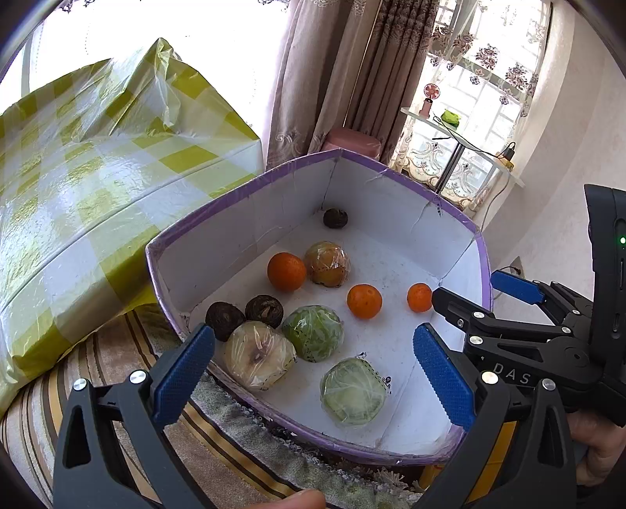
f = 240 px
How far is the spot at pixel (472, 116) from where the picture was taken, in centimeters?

The depth is 124.7 centimeters.

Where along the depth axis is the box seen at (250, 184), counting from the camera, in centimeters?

Around 21.5 centimeters.

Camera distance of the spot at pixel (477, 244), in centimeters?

Close to 26.2 centimeters.

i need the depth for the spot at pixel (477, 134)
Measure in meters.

Somewhere near 1.304 meters.

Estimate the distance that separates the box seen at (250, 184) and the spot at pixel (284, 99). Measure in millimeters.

Estimated: 909 millimeters.

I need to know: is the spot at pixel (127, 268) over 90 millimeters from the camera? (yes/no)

yes

